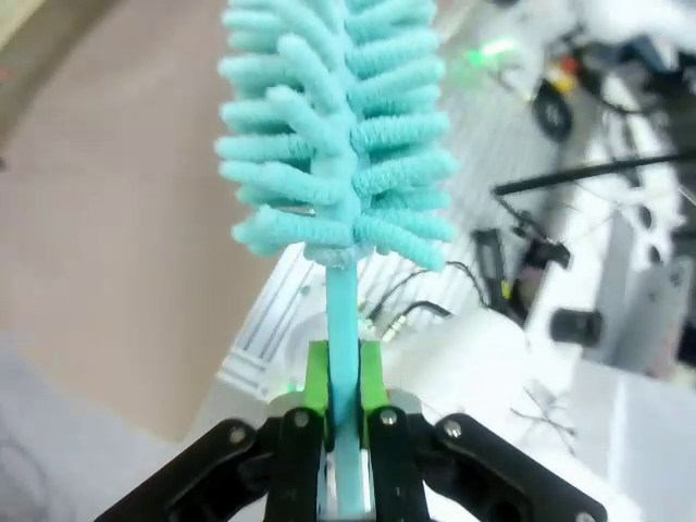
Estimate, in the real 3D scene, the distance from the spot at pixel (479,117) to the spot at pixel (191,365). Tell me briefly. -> Best guess: 75.8 centimeters.
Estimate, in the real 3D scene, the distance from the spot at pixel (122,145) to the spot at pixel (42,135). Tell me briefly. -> Best guess: 11.9 centimeters.
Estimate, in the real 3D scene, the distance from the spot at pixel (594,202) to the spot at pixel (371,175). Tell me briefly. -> Best guess: 95.4 centimeters.
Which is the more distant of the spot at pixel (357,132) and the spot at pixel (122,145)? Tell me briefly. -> The more distant is the spot at pixel (122,145).
